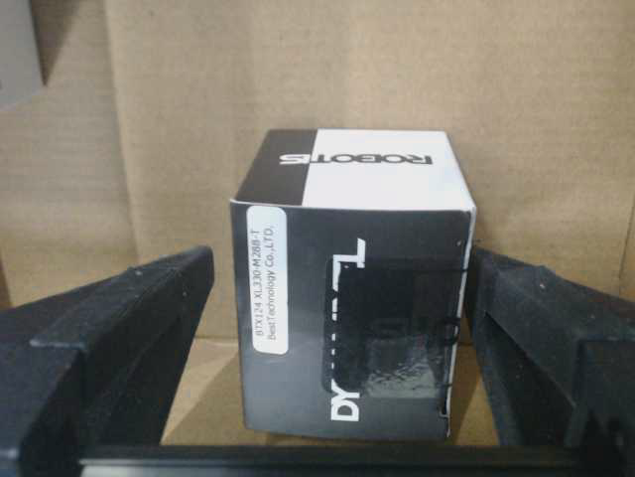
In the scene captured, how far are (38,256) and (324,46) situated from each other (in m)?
0.108

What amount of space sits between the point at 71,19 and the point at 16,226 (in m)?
0.065

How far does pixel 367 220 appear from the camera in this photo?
0.125 m

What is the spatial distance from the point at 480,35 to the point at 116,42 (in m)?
0.093

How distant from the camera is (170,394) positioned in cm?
14.1

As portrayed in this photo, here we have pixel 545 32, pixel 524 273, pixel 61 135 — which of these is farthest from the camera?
pixel 61 135

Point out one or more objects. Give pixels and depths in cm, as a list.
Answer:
- black box [352,288]: 13.1 cm

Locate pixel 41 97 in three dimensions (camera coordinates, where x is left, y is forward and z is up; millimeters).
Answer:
(74, 175, 40)

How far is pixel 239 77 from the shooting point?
169mm

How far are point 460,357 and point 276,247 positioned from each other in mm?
90

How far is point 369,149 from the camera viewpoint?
0.155 meters

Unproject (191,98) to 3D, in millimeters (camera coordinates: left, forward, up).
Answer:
(32, 172, 40)

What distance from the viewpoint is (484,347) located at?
5.55 inches

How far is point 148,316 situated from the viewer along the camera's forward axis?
11.4cm

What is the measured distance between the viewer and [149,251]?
193mm

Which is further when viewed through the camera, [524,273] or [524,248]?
[524,248]

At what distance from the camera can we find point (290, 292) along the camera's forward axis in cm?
13.3

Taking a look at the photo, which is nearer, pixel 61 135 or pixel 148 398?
pixel 148 398
